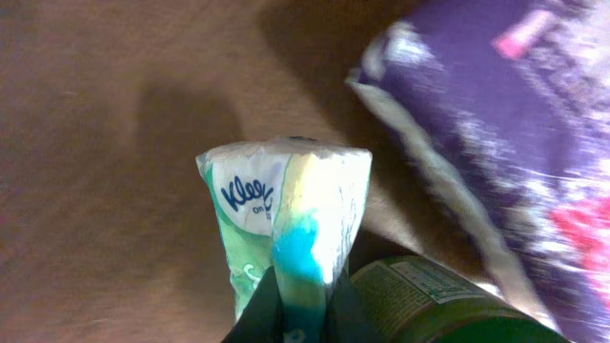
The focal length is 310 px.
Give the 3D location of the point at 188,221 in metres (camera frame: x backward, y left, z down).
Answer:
(-0.130, 0.048, 0.021)

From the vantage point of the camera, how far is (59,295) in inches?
4.86

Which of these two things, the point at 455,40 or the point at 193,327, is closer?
the point at 455,40

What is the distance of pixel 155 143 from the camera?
0.13 m

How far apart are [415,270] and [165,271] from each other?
0.10 m

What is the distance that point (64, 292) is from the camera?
12.4 centimetres

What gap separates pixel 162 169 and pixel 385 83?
9.4 centimetres

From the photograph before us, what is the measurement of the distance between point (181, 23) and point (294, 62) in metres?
0.05

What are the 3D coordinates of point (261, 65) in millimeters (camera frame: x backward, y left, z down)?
(-133, 17, -45)

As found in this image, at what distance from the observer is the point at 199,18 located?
12.8 cm

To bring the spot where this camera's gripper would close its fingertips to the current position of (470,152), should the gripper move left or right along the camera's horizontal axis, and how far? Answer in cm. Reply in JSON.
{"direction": "right", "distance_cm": 5.2}

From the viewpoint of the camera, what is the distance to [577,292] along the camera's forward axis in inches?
3.85

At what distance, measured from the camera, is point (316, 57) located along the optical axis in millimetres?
136

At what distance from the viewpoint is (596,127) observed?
0.09 metres

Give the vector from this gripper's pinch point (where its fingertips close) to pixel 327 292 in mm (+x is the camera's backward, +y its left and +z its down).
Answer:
(25, -6, -7)

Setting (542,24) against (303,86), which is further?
(303,86)

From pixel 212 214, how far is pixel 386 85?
3.39 inches

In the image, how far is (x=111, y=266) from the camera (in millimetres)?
126

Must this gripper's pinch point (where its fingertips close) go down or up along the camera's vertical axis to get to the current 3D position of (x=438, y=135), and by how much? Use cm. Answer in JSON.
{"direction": "up", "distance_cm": 4.6}

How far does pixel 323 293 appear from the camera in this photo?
6.9cm

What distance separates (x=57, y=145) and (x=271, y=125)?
0.09 meters

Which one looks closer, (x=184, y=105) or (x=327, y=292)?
(x=327, y=292)

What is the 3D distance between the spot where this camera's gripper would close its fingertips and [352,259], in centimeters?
5.1

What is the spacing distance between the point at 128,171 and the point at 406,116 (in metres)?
0.11

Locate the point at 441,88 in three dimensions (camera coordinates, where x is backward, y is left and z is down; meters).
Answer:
(-0.092, -0.042, -0.025)
